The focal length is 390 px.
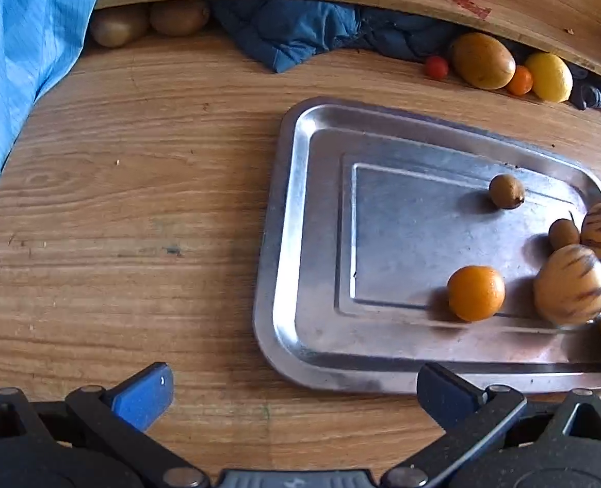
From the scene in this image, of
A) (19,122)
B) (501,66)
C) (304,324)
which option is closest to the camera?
(304,324)

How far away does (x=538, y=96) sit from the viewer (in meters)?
0.352

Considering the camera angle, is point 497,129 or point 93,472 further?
point 497,129

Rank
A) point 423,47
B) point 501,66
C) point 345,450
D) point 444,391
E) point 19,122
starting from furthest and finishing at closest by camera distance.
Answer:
point 423,47
point 501,66
point 19,122
point 345,450
point 444,391

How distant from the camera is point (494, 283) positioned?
0.199m

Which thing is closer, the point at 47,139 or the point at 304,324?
the point at 304,324

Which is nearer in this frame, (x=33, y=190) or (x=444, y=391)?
(x=444, y=391)

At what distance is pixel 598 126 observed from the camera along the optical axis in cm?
35.2

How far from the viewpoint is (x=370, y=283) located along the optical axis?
0.225 meters

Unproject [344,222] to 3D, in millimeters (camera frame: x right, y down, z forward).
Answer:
(28, -14, 243)

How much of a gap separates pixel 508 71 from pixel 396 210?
0.672 ft

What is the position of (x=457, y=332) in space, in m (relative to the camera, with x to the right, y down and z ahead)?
(0.096, 0.053, 0.215)

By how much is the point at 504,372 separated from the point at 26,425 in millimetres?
232

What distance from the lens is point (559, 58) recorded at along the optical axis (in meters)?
0.313

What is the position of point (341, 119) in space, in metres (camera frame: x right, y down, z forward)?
(0.030, -0.093, 0.276)

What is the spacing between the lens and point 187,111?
0.906 ft

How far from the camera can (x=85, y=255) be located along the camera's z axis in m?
0.212

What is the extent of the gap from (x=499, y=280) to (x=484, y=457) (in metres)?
0.166

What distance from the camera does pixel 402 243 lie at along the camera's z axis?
0.788 feet

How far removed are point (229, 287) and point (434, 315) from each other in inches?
4.82

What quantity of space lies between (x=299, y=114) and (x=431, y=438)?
0.226m

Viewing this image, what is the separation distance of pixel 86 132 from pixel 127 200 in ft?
0.277

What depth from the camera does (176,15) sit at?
0.301 m
